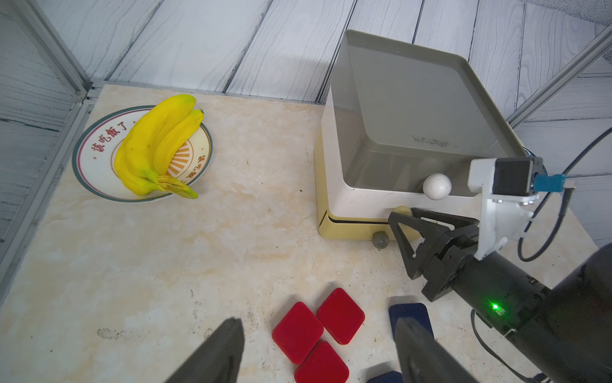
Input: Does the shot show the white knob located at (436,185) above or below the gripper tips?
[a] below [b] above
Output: [b] above
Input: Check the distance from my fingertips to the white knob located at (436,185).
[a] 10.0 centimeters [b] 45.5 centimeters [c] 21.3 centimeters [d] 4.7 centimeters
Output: [c] 21.3 centimeters
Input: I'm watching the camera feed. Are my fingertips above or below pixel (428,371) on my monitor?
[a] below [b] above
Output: [b] above
